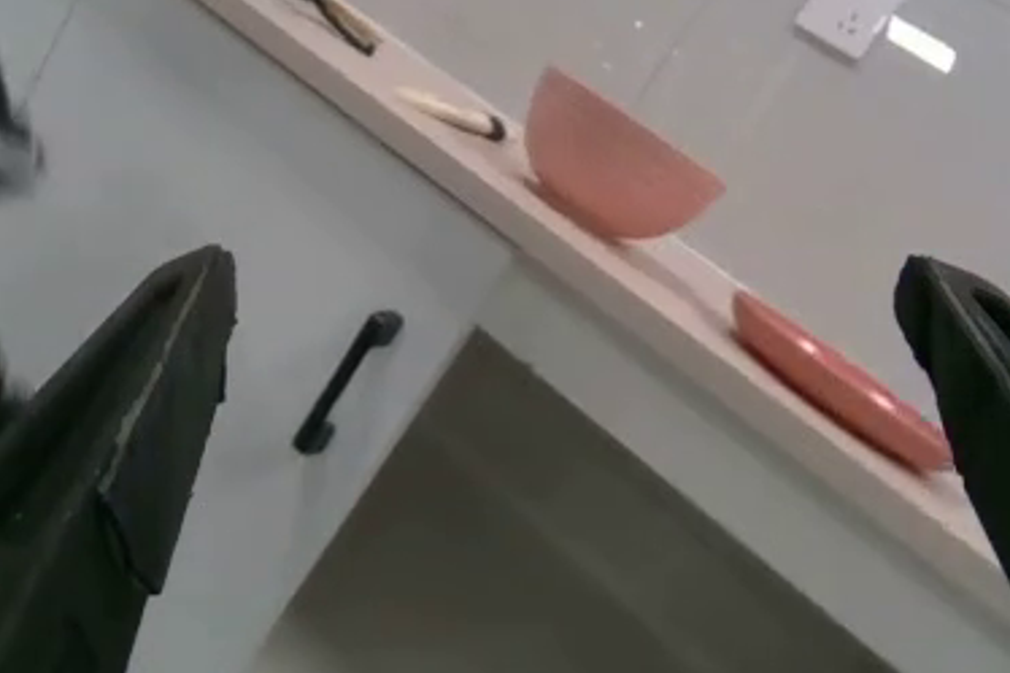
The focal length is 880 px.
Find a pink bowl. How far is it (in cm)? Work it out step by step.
Pixel: (622, 182)
Edge pixels: (529, 116), (681, 223)
Apparent size = √((681 − 529)² + (223 − 116)²) = 186 px
Actual size ≈ 11.9 cm
Distance from the camera = focal length × actual size ÷ apparent size = 880 × 11.9 ÷ 186 = 56.3 cm
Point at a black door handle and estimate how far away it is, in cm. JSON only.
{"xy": [382, 328], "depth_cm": 50.9}
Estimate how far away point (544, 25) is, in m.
1.10
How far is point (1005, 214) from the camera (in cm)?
90.2
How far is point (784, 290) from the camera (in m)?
0.98
